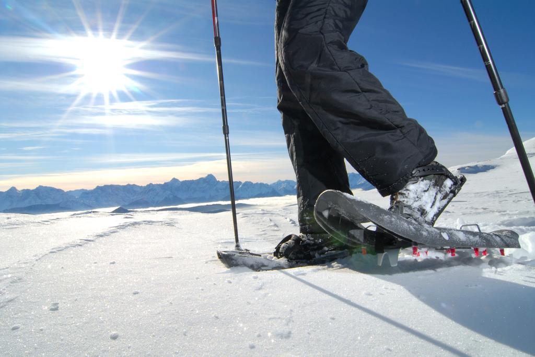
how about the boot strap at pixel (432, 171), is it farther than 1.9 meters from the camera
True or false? false
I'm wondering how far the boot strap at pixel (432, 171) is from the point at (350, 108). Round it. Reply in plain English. Estimated: 0.29 meters.
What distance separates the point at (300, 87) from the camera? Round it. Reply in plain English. Around 1.14 meters.
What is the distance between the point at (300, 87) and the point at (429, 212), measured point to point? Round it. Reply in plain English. Just about 0.52 meters.
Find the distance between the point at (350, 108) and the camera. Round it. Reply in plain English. 1.05 meters from the camera.
